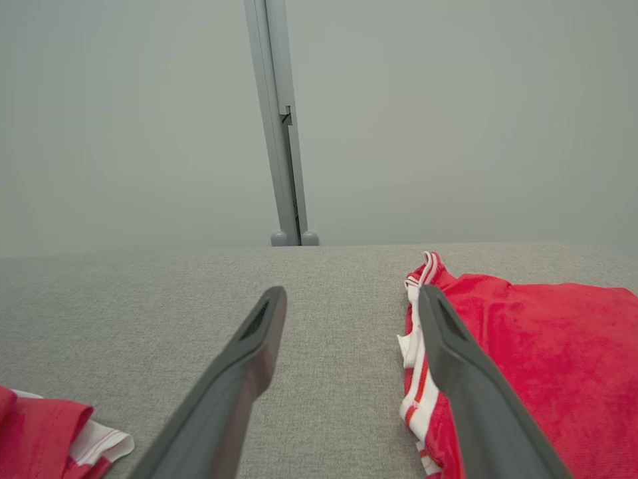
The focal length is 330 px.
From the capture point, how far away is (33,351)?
26.2cm

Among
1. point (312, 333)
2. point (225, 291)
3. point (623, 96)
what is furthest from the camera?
point (623, 96)

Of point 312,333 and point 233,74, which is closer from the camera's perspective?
point 312,333

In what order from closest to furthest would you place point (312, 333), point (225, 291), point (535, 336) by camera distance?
1. point (535, 336)
2. point (312, 333)
3. point (225, 291)

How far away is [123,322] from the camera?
0.29m

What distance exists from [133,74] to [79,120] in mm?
162

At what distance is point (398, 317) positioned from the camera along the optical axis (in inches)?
10.40

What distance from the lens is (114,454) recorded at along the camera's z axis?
175 mm

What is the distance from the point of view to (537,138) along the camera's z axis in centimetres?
70.9

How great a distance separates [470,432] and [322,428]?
132mm

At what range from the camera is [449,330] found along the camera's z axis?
0.285 ft

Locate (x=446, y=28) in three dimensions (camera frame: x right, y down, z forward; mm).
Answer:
(247, -406, 646)

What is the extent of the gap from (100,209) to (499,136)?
36.68 inches

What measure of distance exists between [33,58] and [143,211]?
0.35m

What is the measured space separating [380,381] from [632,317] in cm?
19.6

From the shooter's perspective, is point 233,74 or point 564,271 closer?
point 564,271

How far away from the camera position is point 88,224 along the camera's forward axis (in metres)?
0.85

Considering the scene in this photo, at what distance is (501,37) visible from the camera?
25.40 inches

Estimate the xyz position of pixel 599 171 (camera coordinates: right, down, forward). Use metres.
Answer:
(0.657, -0.162, 0.728)

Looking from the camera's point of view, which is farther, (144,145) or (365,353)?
(144,145)

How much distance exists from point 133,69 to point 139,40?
55 mm

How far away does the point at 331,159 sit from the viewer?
745 millimetres

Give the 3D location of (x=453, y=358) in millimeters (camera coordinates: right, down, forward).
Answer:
(33, 30, 78)
